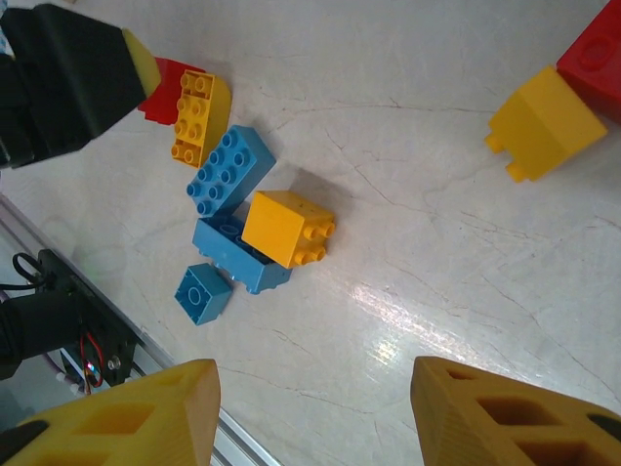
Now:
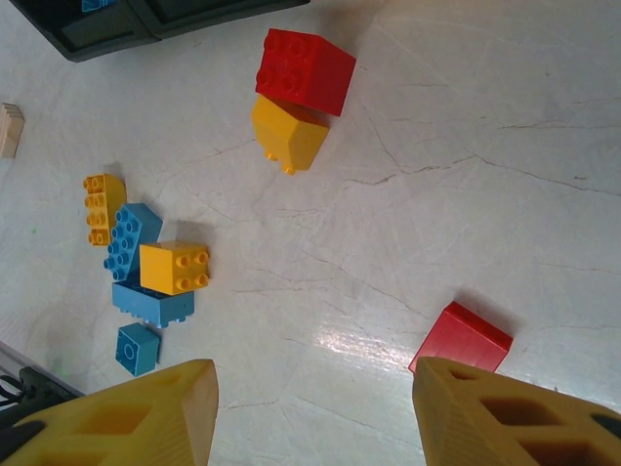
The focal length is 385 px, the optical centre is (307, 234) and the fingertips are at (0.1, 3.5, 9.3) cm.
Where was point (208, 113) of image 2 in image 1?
[397, 47]
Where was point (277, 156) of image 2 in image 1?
[506, 150]
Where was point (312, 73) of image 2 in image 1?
out of view
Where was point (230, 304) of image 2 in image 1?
[346, 292]
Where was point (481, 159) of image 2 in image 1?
out of view
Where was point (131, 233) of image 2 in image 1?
[237, 167]
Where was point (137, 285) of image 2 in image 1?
[228, 231]
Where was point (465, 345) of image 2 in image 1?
out of view
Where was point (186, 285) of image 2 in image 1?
[304, 260]
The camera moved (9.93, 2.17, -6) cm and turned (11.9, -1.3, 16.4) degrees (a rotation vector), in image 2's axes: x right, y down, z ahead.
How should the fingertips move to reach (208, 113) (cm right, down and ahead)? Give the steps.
Match in image 1: (397, 47)
Lens distortion: small
With the camera's turn undone = (397, 47) rotated by (-11.9, 1.3, -16.4) degrees = (357, 119)
Shift in x = 357 - 208 = 149 px
Pixels from centre = 357 - 307 = 50 px
Depth = (focal length × move right - pixels from centre × move ahead) / shift = (385 × 9.93 - 50 × (-6)) / 149 = (3823.05 - (-300)) / 149 = 4123.05 / 149 = 27.7 cm
Right of the camera = (x - centre x) × depth / focal length = (208 - 307) × 27.7 / 385 = -7.1 cm
Down from the camera = (y - centre y) × depth / focal length = (113 - 234) × 27.7 / 385 = -8.7 cm
From the fingertips = (right, down, depth) - fingertips = (-7.1, -8.7, 27.7) - (0.1, 3.5, 9.3) = (-7.2, -12.2, 18.4) cm
Between the fingers? no
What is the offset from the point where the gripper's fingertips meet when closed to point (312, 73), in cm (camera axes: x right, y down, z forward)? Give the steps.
Match in image 1: out of view, so can't triangulate
Estimated depth ≈ 18.2 cm
Right of the camera = (x - centre x) × depth / focal length = (312 - 307) × 18.2 / 385 = 0.2 cm
Down from the camera = (y - centre y) × depth / focal length = (73 - 234) × 18.2 / 385 = -7.6 cm
From the fingertips = (right, down, depth) - fingertips = (0.2, -7.6, 18.2) - (0.1, 3.5, 9.3) = (0.1, -11.1, 8.9) cm
Between the fingers? no
